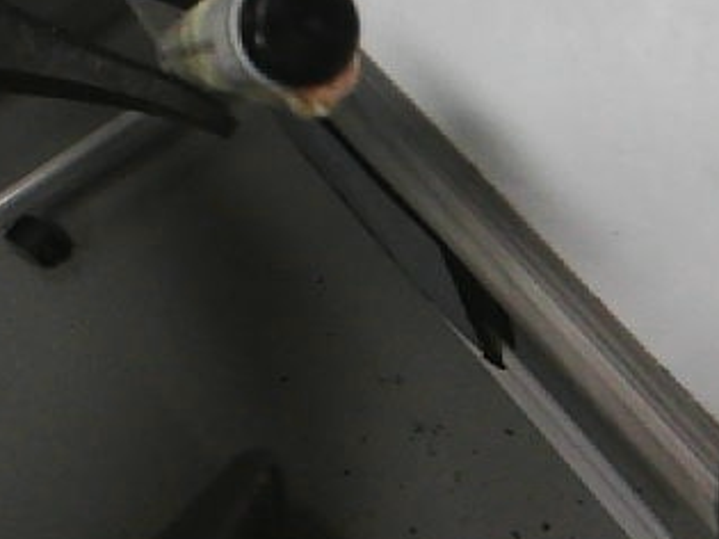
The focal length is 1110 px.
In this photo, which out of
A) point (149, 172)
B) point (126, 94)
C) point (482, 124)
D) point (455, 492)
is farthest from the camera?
point (149, 172)

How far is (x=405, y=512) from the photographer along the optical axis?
0.933 meters

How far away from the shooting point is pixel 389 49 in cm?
29.1

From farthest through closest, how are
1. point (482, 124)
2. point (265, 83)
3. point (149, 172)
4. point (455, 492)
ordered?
point (149, 172) > point (455, 492) > point (482, 124) > point (265, 83)

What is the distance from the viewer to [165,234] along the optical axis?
3.408 ft

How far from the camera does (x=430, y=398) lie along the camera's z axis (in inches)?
36.17

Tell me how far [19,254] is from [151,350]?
6.57 inches

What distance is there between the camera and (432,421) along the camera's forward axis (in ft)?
3.016

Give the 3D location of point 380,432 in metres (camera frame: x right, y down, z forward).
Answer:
(0.018, 0.135, 0.939)

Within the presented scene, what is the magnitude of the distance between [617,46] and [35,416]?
0.886 meters

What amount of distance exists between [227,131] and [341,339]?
727 mm

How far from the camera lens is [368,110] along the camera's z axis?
11.67 inches

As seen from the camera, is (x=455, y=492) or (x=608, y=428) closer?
(x=608, y=428)

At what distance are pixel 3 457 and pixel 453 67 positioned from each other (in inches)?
32.97

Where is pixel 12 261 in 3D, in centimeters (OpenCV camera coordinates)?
(-31.8, -0.9, 109.0)

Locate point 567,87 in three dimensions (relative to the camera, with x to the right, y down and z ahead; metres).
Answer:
(0.047, -0.042, 0.251)

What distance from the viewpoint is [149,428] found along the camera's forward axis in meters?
1.020

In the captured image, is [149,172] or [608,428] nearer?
[608,428]

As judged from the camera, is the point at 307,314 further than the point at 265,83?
Yes

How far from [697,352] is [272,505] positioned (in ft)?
0.512

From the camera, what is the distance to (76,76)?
20.8cm

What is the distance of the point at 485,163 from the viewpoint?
273 millimetres

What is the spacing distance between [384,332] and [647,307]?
0.689m
